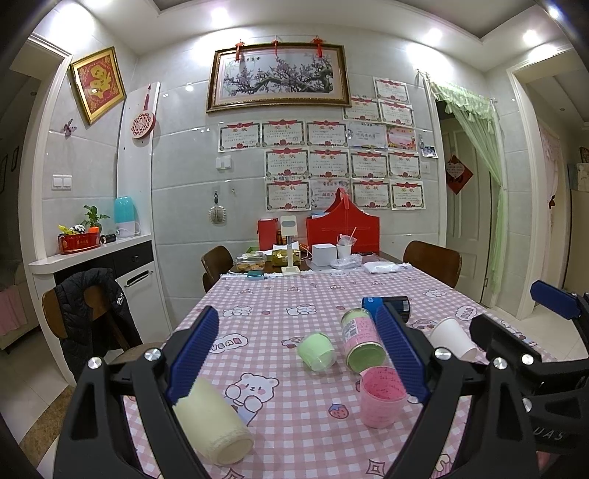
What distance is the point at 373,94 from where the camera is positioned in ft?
4.21

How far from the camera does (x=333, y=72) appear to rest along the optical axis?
4.037 feet

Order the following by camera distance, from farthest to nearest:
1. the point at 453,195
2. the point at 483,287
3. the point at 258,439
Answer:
the point at 453,195 > the point at 483,287 > the point at 258,439

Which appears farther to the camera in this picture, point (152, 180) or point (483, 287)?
point (483, 287)

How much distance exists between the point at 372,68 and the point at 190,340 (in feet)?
6.24

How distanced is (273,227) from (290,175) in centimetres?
36.0

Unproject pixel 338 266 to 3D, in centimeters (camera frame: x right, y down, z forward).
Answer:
(17.7, 8.2, 93.6)

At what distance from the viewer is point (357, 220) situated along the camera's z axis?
48.03 inches

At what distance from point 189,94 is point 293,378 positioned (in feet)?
5.79

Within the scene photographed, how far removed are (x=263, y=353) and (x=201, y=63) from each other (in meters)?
1.88

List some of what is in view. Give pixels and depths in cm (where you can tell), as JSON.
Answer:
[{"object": "chair", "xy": [97, 300]}, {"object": "cream cup", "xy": [212, 424], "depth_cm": 17.1}]

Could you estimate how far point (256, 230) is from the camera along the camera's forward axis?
1416mm

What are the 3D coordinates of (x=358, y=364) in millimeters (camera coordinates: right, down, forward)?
(101, 191, 322)

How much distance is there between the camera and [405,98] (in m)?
1.29

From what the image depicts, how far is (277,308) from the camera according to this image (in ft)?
1.99

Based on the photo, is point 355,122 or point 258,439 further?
point 355,122

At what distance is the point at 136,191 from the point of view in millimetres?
1300

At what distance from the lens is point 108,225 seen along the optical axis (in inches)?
43.88
